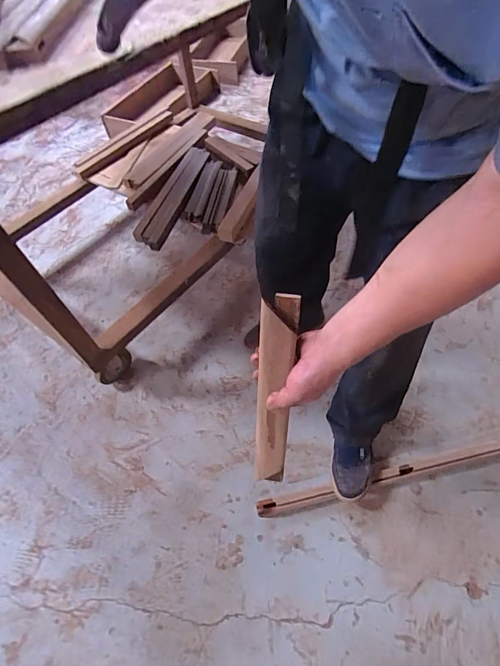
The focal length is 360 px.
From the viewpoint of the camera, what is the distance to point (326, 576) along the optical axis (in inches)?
31.46

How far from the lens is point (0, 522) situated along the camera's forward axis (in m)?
0.890

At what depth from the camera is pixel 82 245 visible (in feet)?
4.746

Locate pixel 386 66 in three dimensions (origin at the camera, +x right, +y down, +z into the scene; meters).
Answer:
(0.112, -0.220, 0.301)

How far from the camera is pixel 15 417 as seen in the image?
1031 mm

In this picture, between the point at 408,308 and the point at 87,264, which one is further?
the point at 87,264

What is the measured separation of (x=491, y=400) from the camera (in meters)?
0.977

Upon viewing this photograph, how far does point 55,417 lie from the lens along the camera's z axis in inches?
40.62

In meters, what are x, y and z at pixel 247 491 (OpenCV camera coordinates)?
(-0.005, 0.390, 0.899)

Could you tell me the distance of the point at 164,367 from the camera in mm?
1102

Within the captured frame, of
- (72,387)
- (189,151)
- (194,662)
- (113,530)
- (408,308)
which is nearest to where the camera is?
(408,308)

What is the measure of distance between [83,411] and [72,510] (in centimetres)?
26.0

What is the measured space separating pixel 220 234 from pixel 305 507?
764 mm

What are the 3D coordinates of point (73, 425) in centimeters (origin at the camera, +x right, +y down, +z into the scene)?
(-49.1, 25.7, 101.7)

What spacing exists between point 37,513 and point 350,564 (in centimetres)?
75.4

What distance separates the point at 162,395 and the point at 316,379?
70.3cm

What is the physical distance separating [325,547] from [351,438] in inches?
9.78

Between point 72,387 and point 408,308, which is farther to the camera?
point 72,387

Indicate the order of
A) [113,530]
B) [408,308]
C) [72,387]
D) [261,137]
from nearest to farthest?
[408,308], [113,530], [72,387], [261,137]

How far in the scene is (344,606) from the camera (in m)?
0.770

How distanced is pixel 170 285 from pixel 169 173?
0.489 metres

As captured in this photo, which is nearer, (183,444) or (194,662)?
(194,662)

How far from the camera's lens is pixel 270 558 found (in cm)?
82.2
